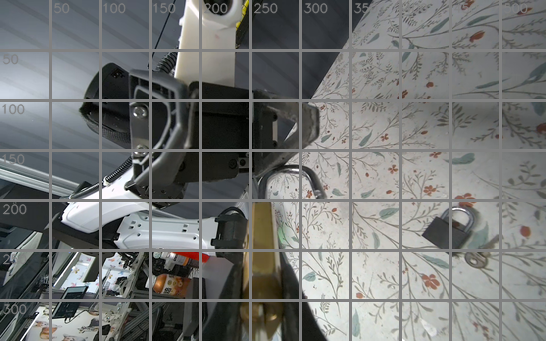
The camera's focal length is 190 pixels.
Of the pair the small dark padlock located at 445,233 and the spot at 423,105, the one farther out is the spot at 423,105.
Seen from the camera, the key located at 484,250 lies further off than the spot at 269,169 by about 5.5 cm.
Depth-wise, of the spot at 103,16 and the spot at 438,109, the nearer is the spot at 438,109.
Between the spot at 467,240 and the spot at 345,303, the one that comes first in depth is the spot at 467,240.
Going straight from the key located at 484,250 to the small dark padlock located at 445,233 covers 3.0 cm.
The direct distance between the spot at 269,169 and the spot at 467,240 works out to 23.9 cm.
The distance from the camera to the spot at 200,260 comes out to 78.3 cm.
